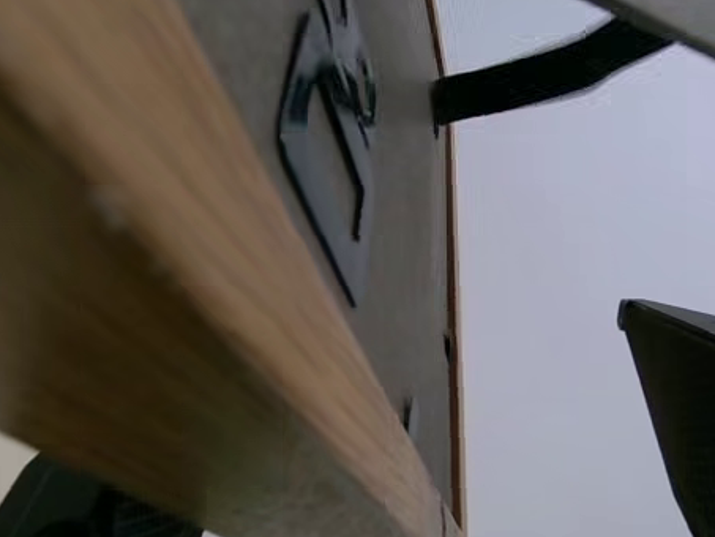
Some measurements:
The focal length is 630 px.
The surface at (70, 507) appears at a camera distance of 6.2 cm.
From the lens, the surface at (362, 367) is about 6.5 cm away.
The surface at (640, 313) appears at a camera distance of 9.5 cm.
